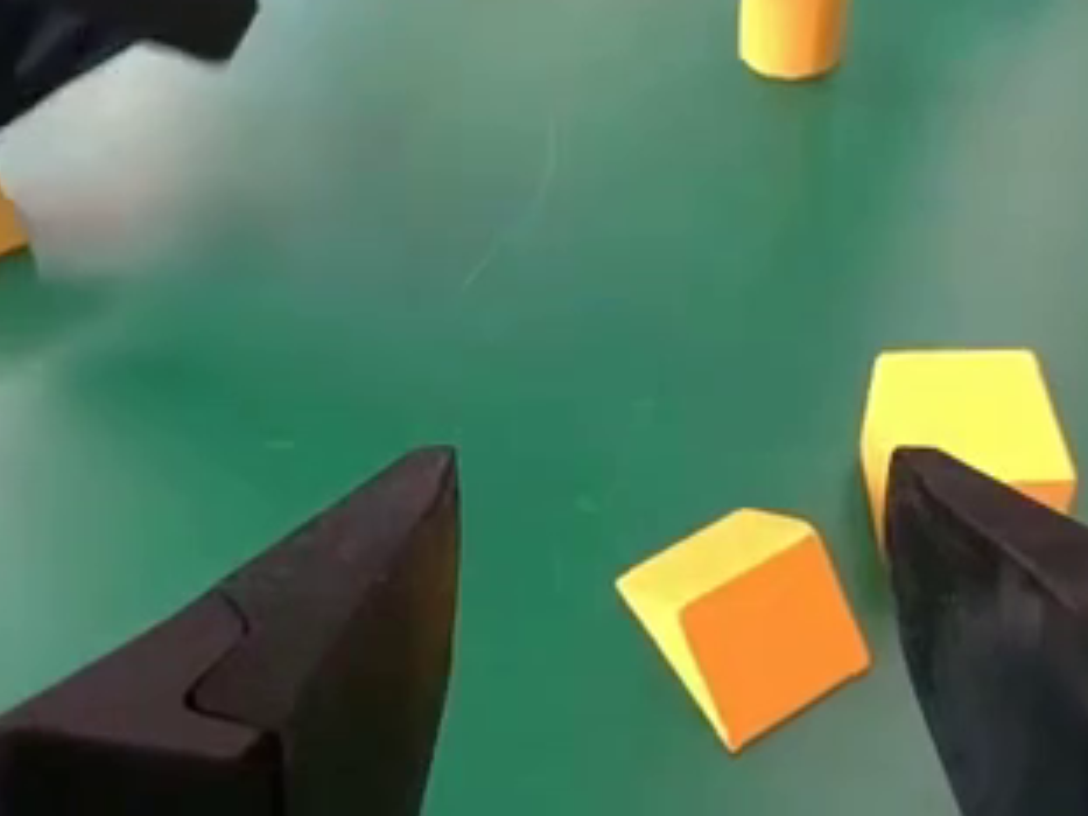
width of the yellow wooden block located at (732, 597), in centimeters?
approximately 3.2 centimeters

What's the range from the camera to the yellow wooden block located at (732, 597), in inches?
approximately 7.6 inches

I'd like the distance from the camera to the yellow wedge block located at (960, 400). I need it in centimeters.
approximately 20.4 centimeters

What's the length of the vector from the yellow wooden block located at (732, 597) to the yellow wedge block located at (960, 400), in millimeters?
approximately 55 millimeters

